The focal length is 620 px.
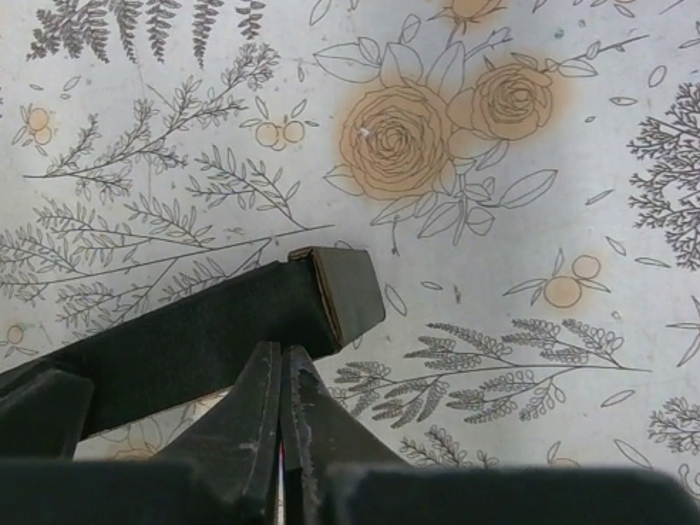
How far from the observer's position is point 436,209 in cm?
22.1

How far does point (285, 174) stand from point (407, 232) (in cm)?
5.1

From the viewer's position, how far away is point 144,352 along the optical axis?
15.3cm

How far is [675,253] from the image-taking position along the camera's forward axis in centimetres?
20.7

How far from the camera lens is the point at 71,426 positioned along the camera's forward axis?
0.501ft

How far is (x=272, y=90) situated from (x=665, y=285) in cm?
15.1

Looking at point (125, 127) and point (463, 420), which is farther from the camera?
point (125, 127)

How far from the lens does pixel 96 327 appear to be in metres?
0.245

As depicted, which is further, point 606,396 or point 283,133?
point 283,133

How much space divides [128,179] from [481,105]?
0.454ft

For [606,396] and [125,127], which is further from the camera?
[125,127]

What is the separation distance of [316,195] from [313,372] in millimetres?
116

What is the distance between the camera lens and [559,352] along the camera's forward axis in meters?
0.212

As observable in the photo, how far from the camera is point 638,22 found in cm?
21.1

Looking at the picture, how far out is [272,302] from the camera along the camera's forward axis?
0.485ft

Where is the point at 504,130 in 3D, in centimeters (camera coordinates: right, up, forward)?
(5.2, 4.5, 21.8)

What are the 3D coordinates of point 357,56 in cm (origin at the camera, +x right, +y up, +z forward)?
(0.2, 7.5, 22.8)

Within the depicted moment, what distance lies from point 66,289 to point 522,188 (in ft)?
0.603

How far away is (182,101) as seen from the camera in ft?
0.789

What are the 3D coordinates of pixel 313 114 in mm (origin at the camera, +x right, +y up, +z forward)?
(-14, 55, 230)

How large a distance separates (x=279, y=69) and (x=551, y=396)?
5.99 inches
